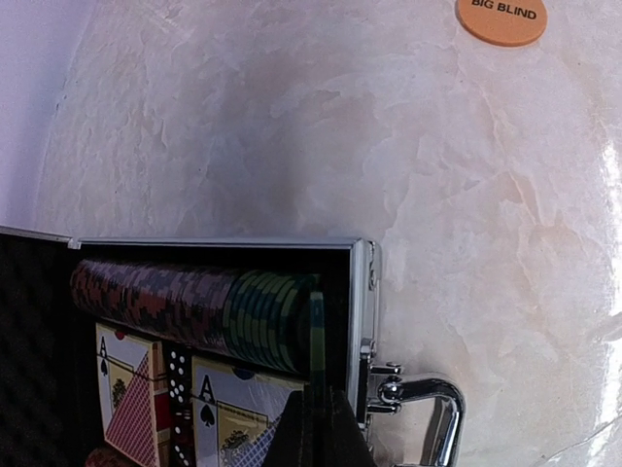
The distance from the camera to the point at (488, 316) comes out to 125 millimetres.
Comparing the point at (322, 403) and the point at (245, 403), the smaller distance from the camera belongs to the point at (322, 403).
Depth comparison of the point at (259, 86) and the point at (114, 186): the farther is the point at (114, 186).
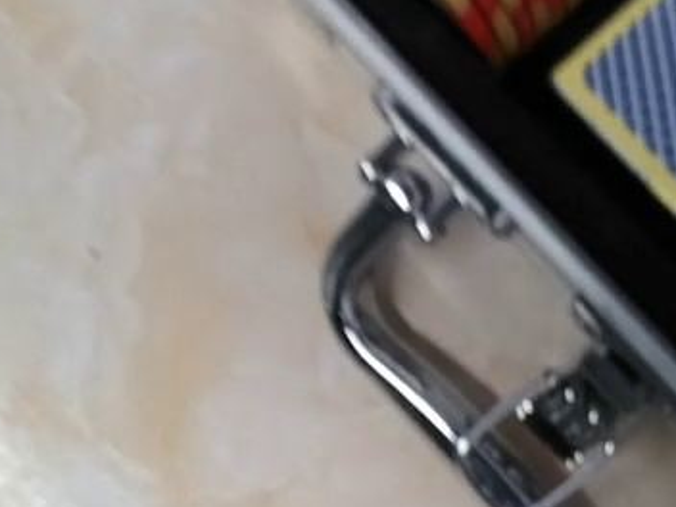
The distance from the camera to the point at (39, 169) comes out to 212 millimetres.
Comparing the point at (22, 242) and the point at (659, 114), the smaller distance from the camera belongs to the point at (659, 114).
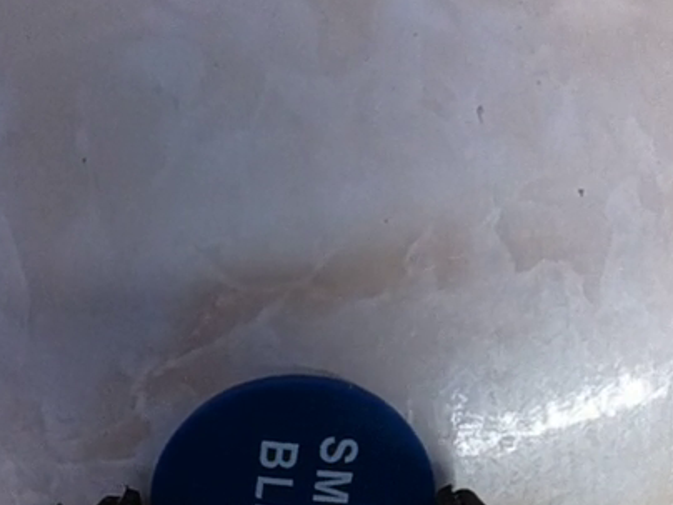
The distance from the camera to the point at (615, 80) comes out to 94 millimetres.
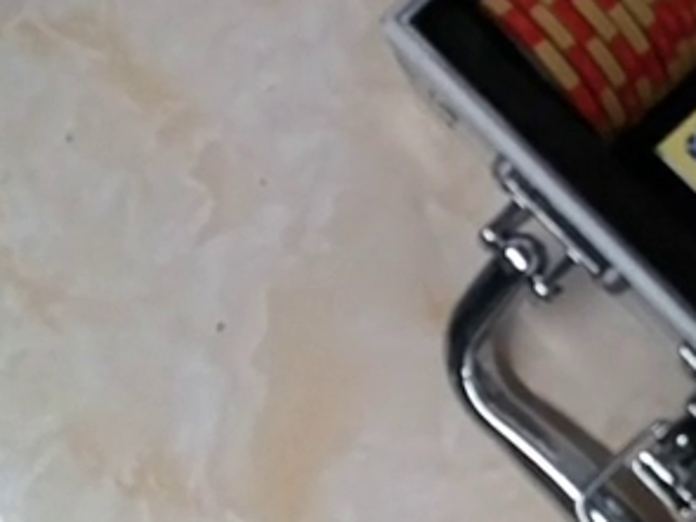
The distance from the camera to the point at (489, 438) comes out to 240 millimetres.
